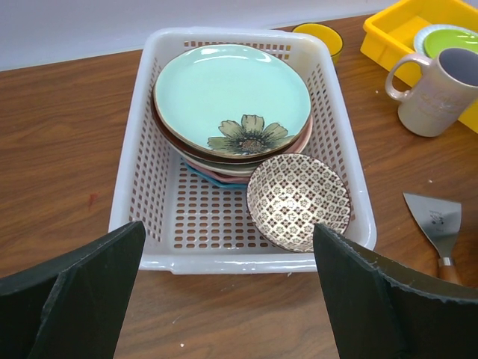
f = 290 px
To extend this photo's scene beyond the gripper, continuing away from the purple-lined cream mug, should I add canvas on the right or left edge?
Answer:
left
From the camera's perspective, if the gripper moves sideways to knock the purple-lined cream mug aside, is the gripper side farthest from the purple-lined cream mug its right or left?
Answer:
left
